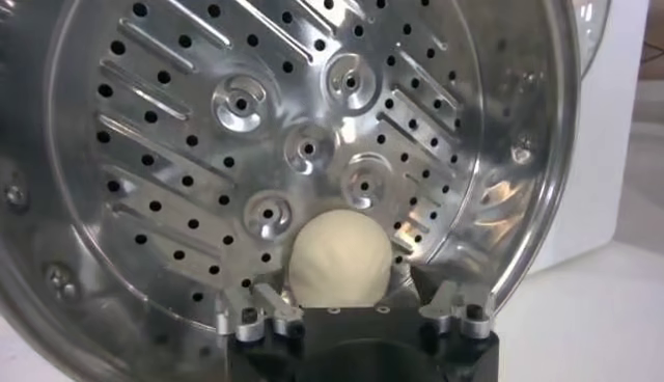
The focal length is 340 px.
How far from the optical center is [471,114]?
26.5 cm

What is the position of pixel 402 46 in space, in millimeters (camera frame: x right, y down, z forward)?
(46, -102, 230)

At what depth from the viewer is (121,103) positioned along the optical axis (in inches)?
7.17

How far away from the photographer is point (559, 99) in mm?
203

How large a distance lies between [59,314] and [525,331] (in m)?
0.527

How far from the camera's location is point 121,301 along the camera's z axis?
19.5 cm

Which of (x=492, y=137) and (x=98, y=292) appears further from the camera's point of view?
(x=492, y=137)

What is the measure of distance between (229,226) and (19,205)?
104mm

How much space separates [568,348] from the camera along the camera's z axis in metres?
0.443

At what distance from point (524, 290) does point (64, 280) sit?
1.953 ft

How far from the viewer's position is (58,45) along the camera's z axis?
0.525 feet

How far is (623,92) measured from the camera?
527mm

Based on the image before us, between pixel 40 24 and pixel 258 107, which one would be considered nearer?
pixel 40 24

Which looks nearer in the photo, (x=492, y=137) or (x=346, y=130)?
(x=346, y=130)

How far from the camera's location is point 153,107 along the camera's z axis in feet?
0.618

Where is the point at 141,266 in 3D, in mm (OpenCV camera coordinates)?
(-118, 42, 207)

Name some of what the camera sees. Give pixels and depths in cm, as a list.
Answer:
- bun [339,257]: 23.7 cm
- perforated tray [209,156]: 20.6 cm

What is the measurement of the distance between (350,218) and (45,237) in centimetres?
17.4
